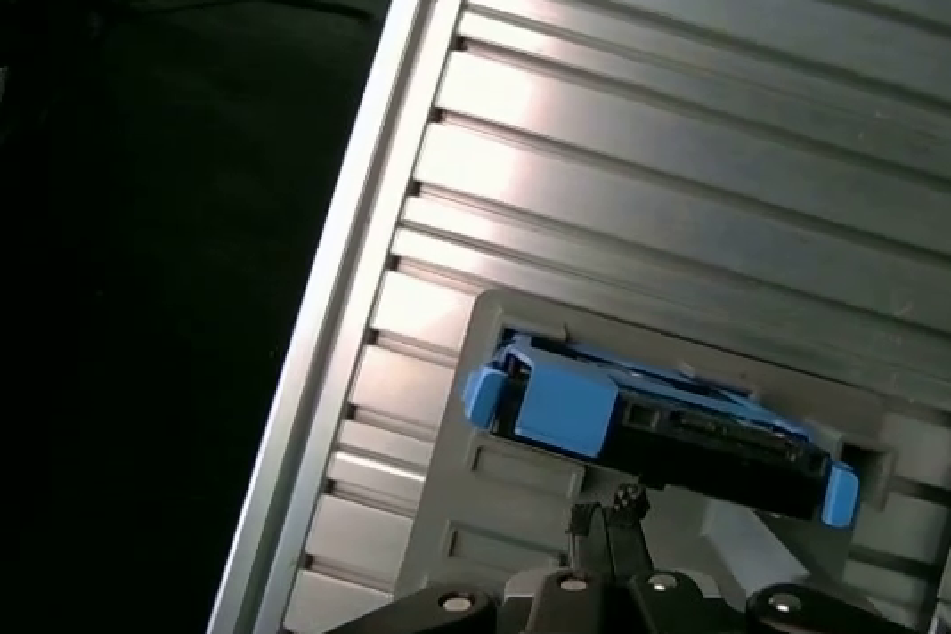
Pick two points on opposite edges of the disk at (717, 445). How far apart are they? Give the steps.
Actual span ≈ 11.4 cm
Opposite edges: (473, 374), (858, 487)
Apparent span = √((858 − 473)² + (487 − 374)²) = 401 px
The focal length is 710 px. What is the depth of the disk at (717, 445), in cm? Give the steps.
Distance = focal length × actual span ÷ apparent span = 710 × 11.4 ÷ 401 = 20.2 cm
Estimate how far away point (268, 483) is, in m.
0.354
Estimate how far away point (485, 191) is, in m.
0.364
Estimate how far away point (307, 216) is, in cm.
115.6
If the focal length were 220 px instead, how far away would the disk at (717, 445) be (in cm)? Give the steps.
Distance = focal length × actual span ÷ apparent span = 220 × 11.4 ÷ 401 = 6.3 cm
